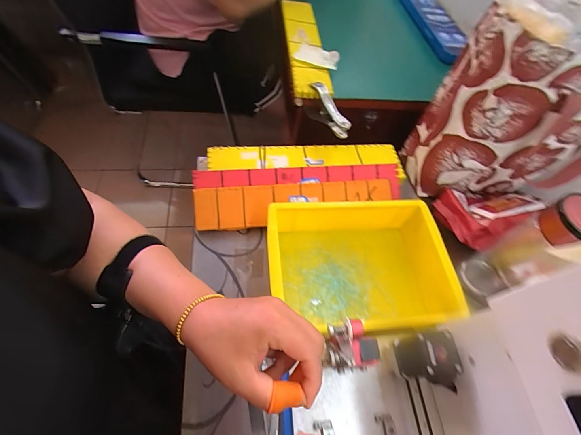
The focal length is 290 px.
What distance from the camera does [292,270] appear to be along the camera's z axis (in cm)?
44.1

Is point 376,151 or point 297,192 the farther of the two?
point 376,151

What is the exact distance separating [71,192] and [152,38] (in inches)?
34.32

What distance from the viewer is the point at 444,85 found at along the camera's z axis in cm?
47.4

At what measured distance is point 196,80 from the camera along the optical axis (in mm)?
1011

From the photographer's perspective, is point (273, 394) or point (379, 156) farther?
point (379, 156)

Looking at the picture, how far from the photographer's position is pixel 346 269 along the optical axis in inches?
17.79

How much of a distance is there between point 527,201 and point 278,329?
49.1 cm

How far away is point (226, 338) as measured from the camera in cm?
24.4

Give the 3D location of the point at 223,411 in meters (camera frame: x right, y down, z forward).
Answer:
(-0.078, 0.229, 0.343)

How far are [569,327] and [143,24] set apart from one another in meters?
1.227

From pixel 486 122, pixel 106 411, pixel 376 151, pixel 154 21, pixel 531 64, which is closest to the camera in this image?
pixel 106 411

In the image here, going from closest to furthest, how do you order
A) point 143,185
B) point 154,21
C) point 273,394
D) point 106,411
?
1. point 273,394
2. point 106,411
3. point 154,21
4. point 143,185

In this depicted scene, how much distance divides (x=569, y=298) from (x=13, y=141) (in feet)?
1.492

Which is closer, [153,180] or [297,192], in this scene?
[297,192]

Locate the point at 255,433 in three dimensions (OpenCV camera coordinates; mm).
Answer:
(-40, 248, 334)

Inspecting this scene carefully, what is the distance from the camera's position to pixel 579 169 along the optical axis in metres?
0.418

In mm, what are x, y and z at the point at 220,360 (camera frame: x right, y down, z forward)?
(-58, 118, 239)

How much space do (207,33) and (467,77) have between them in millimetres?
912

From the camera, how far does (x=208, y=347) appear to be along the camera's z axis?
0.244 m

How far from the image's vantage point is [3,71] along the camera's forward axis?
1473 millimetres

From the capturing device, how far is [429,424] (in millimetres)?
334

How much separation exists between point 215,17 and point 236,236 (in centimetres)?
86.1
